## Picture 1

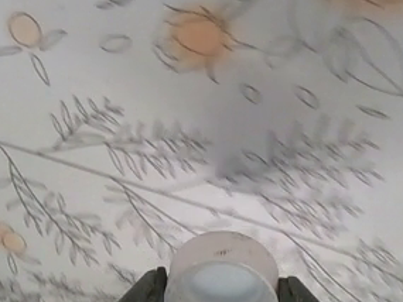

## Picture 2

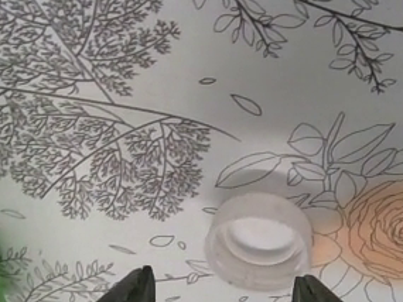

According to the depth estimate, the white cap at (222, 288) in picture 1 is 14 cm from the camera.
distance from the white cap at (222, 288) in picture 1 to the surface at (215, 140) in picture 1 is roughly 5 cm
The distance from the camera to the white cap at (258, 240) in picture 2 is 17 cm.
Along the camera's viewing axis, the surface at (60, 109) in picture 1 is 17 cm out.
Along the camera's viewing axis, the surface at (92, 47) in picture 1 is 16 cm out.
